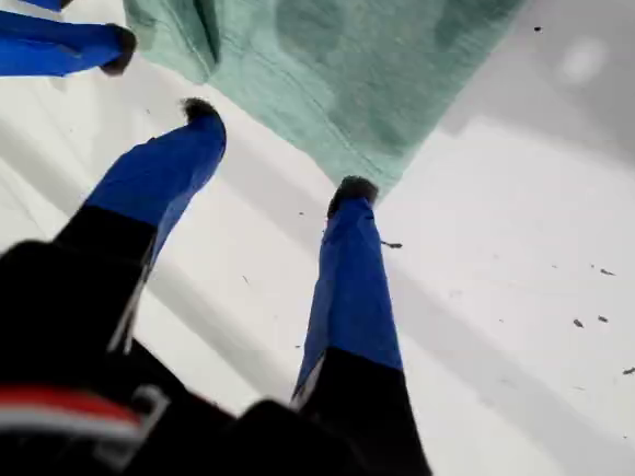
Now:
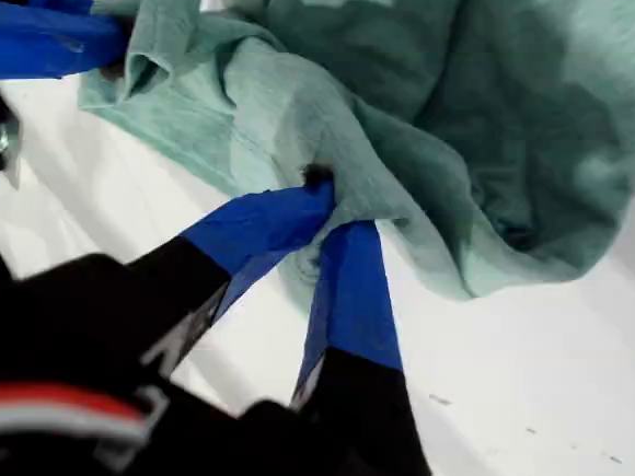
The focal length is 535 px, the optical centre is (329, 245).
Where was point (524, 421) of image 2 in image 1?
[490, 248]
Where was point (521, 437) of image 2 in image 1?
[488, 268]
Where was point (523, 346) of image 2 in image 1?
[478, 145]
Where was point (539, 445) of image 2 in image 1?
[509, 275]
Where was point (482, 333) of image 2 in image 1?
[426, 140]
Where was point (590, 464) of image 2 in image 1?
[573, 285]
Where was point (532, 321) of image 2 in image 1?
[486, 104]
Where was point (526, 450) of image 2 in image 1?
[495, 284]
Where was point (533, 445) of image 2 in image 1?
[503, 276]
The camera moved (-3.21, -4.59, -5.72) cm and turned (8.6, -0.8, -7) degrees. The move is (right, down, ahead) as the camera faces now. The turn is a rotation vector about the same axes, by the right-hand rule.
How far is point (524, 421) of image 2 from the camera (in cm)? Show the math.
In image 1: (490, 248)
Lens distortion: small
With the camera's turn undone = (490, 248) rotated by (-8.6, 0.8, 7) degrees = (494, 350)
Disparity in y = 350 - 421 = -71 px
Pixels from centre = 350 - 245 = 105 px
Depth = (focal length * move down - pixels from centre * move ahead) / disparity = (535 * (-4.59) - 105 * (-5.72)) / (-71) = (-2455.65 - (-600.6)) / (-71) = -1855.05 / (-71) = 26.1 cm
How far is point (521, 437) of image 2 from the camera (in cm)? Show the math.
In image 1: (488, 268)
Lens distortion: small
With the camera's turn undone = (488, 268) rotated by (-8.6, 0.8, 7) degrees = (490, 370)
Disparity in y = 370 - 437 = -67 px
Pixels from centre = 370 - 245 = 125 px
Depth = (focal length * move down - pixels from centre * move ahead) / disparity = (535 * (-4.59) - 125 * (-5.72)) / (-67) = (-2455.65 - (-715)) / (-67) = -1740.65 / (-67) = 26.0 cm
